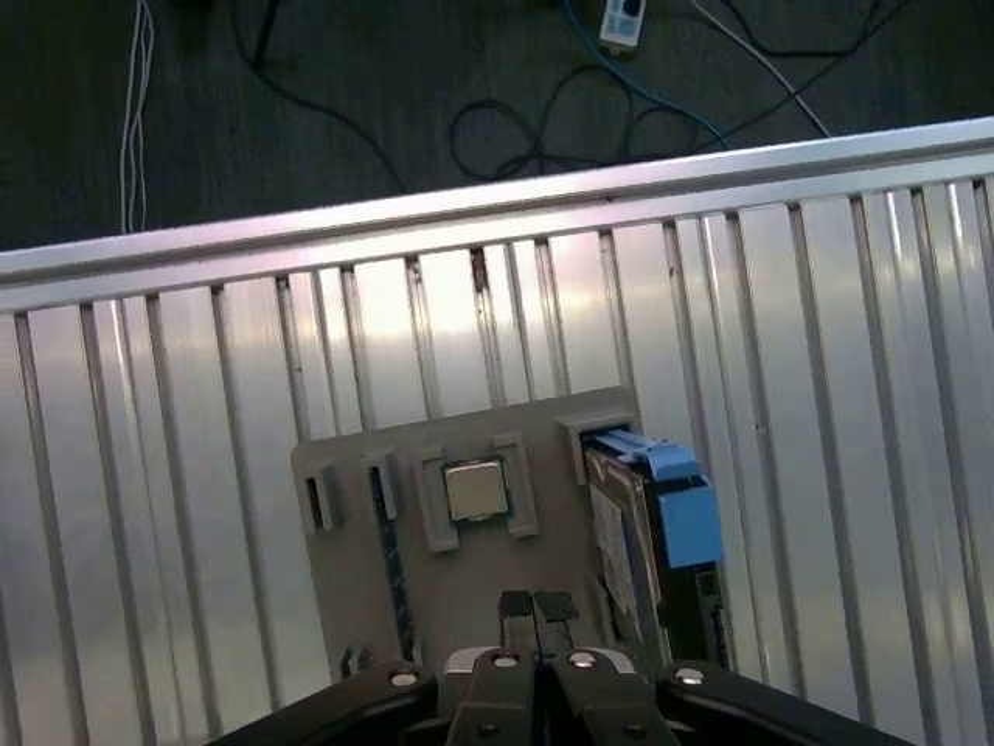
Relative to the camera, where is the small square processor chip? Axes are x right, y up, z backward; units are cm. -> (-1.1, -6.3, -35.3)
